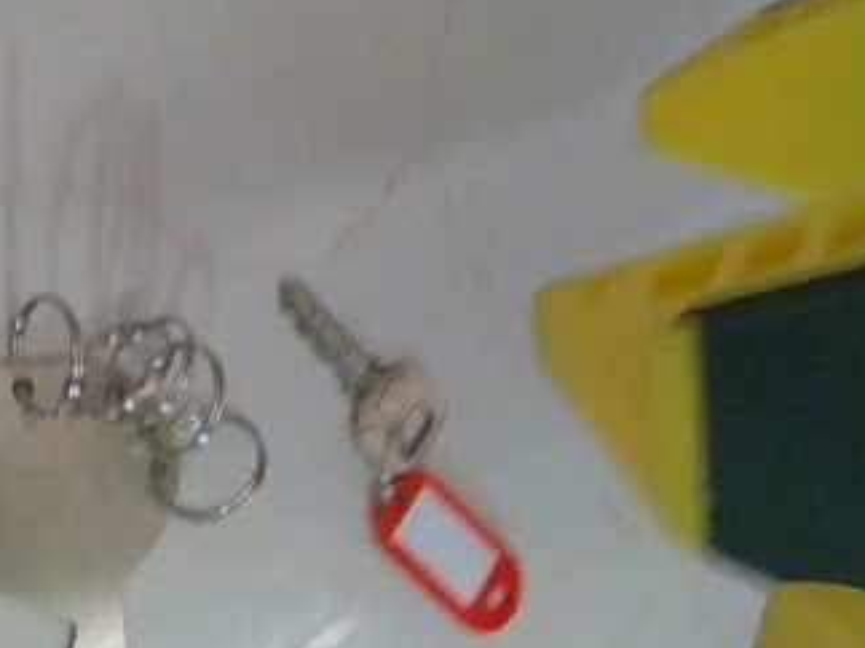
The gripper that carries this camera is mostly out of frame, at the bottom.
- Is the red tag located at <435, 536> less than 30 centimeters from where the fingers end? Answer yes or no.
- Yes.
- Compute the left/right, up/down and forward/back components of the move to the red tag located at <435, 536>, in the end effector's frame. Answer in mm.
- Right 30 millimeters / down 93 millimeters / forward 121 millimeters.
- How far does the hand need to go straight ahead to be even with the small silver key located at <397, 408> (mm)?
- 136 millimeters.
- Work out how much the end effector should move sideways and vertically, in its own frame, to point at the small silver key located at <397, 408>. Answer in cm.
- Right 2.1 centimeters / down 6.8 centimeters.
